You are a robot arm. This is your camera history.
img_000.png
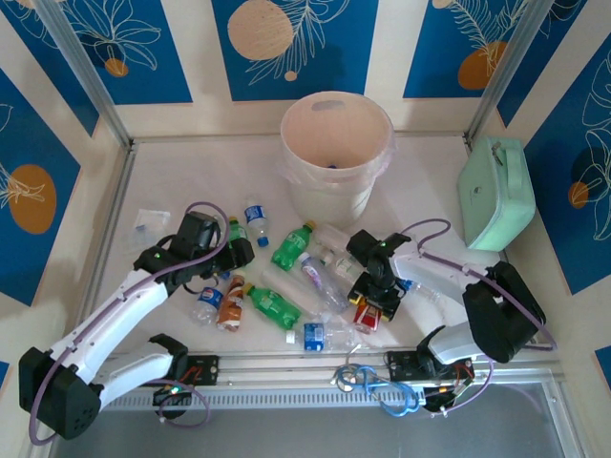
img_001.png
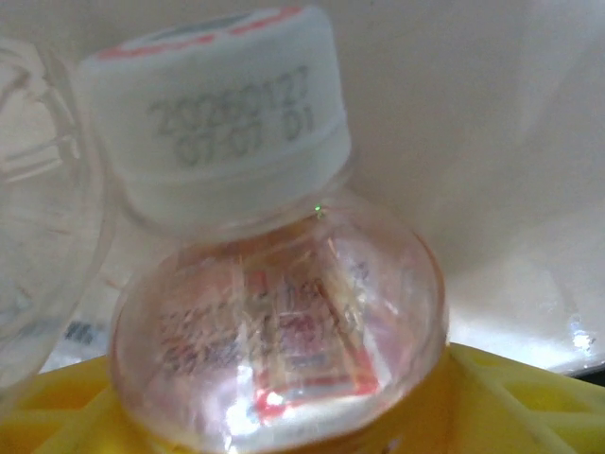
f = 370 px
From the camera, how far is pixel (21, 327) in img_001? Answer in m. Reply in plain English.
The z-distance from the camera to pixel (21, 327) in img_001 is 0.114m.
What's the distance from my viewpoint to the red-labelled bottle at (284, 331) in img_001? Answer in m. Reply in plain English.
The camera depth at the red-labelled bottle at (284, 331) in img_001 is 0.074m.
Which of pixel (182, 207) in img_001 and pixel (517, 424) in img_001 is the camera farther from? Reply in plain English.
As for pixel (182, 207) in img_001 and pixel (517, 424) in img_001, the farther away is pixel (182, 207) in img_001.
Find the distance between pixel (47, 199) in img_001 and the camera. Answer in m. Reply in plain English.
The camera is separated from pixel (47, 199) in img_001 by 0.087m.
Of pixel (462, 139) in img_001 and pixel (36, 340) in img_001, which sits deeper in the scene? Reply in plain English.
Of the pair pixel (462, 139) in img_001 and pixel (36, 340) in img_001, the one farther out is pixel (36, 340) in img_001.
